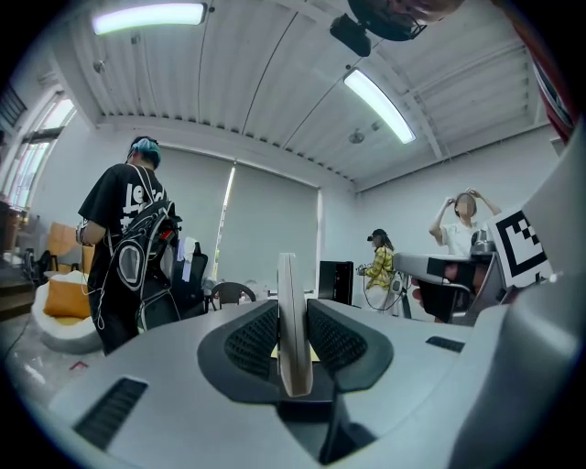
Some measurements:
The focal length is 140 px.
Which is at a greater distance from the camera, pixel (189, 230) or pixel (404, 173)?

The more distant is pixel (404, 173).

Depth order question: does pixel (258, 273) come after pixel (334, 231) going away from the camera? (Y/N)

N

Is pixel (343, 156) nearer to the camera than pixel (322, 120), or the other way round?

The closer one is pixel (322, 120).

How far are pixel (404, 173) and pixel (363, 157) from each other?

Around 0.97 metres, point to point.

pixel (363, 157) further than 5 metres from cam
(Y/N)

N

